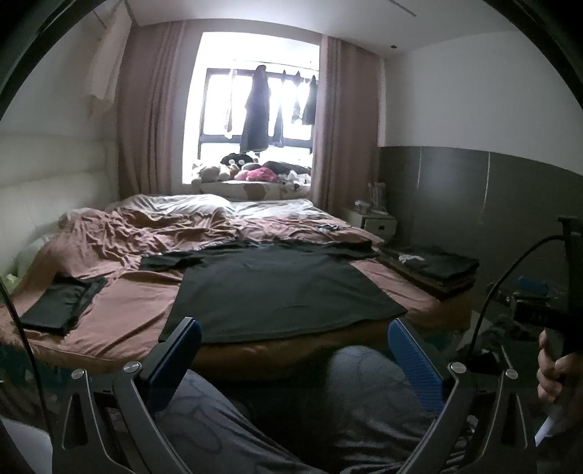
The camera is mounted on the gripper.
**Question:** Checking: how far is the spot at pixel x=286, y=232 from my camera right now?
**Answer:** Relative to the camera, the spot at pixel x=286, y=232 sits at a depth of 42.4 inches.

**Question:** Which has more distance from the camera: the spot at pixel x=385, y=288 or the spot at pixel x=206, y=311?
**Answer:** In this photo, of the spot at pixel x=206, y=311 and the spot at pixel x=385, y=288, the more distant one is the spot at pixel x=385, y=288.

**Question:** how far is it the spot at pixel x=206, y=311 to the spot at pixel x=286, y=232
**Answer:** The estimated distance from the spot at pixel x=286, y=232 to the spot at pixel x=206, y=311 is 30.7 inches.

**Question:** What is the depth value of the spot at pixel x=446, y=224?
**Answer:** The spot at pixel x=446, y=224 lies at roughly 55.9 inches from the camera.

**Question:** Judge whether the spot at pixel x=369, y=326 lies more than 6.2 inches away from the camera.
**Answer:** yes

